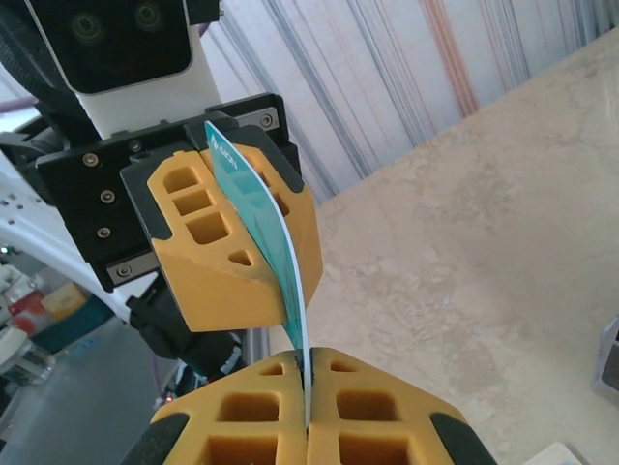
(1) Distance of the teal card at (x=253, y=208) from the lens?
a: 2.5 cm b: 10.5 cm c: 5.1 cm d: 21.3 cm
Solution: b: 10.5 cm
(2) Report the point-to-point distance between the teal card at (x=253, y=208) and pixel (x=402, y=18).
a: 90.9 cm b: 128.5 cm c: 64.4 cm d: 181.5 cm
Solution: c: 64.4 cm
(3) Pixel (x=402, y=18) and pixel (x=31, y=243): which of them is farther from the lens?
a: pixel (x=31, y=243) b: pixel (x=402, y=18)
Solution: b: pixel (x=402, y=18)
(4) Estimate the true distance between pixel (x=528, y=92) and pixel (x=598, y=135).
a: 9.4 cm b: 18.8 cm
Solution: b: 18.8 cm
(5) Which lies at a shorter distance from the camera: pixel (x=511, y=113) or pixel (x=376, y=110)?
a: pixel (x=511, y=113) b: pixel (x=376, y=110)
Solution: a: pixel (x=511, y=113)
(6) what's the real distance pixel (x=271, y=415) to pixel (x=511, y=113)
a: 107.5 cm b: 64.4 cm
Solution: b: 64.4 cm
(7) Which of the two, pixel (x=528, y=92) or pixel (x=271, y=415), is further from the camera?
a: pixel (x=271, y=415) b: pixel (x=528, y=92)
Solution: b: pixel (x=528, y=92)
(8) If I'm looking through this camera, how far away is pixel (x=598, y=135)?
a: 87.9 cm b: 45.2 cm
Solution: b: 45.2 cm
